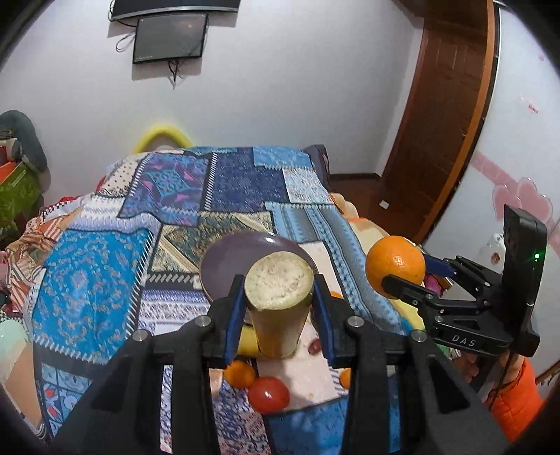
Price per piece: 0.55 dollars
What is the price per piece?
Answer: The price per piece is 0.55 dollars.
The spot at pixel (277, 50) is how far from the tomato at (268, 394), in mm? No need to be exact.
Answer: 1546
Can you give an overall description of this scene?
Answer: A bedroom has a bed covered in a blue patchwork spread, with a dark round dish and several fruits or vegetables lying on it. A black gripper in the foreground holds a pale, rounded item, and another black gripper on the right holds an orange one. A brown door and pale walls are visible in the background.
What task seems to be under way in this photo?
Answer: Picking up produce with grippers
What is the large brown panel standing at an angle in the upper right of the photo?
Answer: It is a brown door.
